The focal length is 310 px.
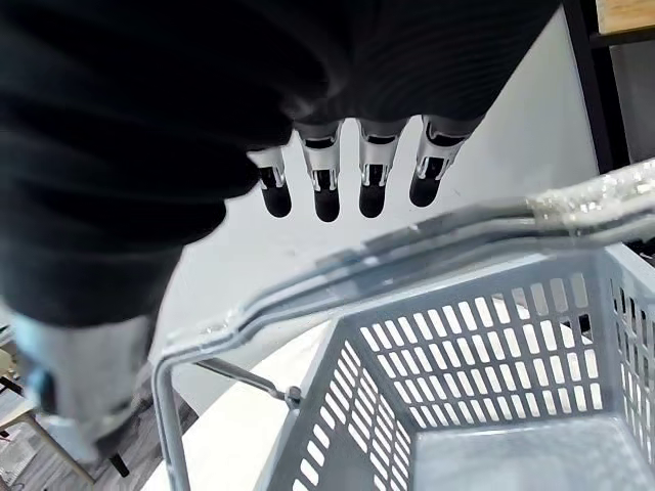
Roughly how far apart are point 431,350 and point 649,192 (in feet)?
0.856

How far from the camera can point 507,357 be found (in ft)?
0.958

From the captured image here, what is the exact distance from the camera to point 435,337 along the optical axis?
1.016 feet

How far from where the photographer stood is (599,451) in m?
0.265

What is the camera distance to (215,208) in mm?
71

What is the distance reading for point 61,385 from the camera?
89 mm

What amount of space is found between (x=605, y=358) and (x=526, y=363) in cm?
6.0

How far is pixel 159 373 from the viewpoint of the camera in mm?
153

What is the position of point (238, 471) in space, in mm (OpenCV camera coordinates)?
(-129, 343, 495)

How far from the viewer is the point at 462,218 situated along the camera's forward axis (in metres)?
0.095

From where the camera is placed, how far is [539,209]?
90mm

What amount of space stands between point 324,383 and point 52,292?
0.237 metres

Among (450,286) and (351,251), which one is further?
(450,286)

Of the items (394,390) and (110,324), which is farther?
(394,390)

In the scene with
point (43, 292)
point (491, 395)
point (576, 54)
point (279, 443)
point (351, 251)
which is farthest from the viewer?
point (576, 54)

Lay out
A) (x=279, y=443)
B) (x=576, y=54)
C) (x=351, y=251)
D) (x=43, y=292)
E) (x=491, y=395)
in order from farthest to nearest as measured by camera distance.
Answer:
(x=576, y=54) → (x=491, y=395) → (x=279, y=443) → (x=351, y=251) → (x=43, y=292)

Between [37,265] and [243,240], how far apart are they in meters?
0.616

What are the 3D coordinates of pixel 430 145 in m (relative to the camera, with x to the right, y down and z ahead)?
(0.043, -0.043, 0.119)

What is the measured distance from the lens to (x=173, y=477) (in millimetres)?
170

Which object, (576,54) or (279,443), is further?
(576,54)

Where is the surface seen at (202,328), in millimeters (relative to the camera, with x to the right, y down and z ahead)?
(-56, 34, 148)

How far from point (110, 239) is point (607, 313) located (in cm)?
33.0

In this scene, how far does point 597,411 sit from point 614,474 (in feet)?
0.184
